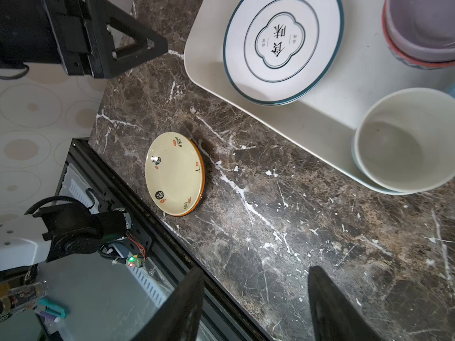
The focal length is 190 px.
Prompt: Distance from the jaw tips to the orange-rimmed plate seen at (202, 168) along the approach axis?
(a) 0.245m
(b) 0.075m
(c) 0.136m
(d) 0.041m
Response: a

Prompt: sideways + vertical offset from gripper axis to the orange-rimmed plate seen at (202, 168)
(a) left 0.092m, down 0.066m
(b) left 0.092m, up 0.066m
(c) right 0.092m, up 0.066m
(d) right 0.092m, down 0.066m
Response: a

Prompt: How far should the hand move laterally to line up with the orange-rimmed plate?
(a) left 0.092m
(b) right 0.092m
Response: a

